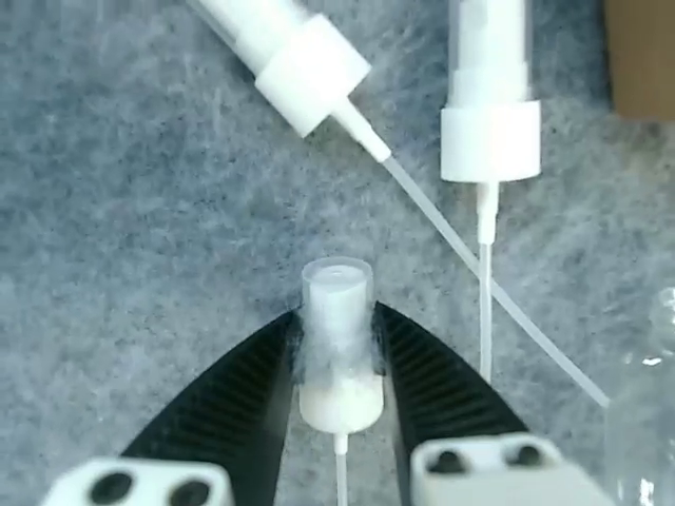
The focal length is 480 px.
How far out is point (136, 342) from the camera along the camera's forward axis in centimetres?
14.8

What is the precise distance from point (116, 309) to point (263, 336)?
0.055 m

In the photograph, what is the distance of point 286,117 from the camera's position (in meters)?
0.111

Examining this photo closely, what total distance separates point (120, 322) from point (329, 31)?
104 millimetres

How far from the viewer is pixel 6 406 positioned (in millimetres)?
158

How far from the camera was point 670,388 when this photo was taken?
14.7cm

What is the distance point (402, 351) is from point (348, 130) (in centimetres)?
5.4

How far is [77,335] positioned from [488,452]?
0.414 feet

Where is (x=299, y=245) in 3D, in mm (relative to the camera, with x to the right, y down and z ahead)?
(-11, -2, 136)

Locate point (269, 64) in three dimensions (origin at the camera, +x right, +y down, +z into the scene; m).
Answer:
(-0.015, -0.041, 0.104)

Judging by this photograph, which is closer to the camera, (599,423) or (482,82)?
(482,82)

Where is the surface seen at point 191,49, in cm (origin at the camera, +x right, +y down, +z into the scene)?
(-3.6, -5.0, 11.9)

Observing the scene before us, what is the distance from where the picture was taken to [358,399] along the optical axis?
122mm

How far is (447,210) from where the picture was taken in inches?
5.15

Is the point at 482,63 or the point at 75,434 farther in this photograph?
the point at 75,434

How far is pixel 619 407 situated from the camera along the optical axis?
0.150m

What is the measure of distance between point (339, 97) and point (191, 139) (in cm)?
4.5

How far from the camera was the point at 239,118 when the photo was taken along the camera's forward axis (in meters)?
0.124

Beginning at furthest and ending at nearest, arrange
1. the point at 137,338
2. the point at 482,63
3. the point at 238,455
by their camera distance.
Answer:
the point at 137,338 > the point at 482,63 > the point at 238,455

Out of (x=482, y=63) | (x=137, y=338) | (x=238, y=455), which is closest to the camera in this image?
(x=238, y=455)

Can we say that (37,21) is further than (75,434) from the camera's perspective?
No

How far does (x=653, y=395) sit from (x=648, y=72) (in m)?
0.101

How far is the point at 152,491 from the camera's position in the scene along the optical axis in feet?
0.234
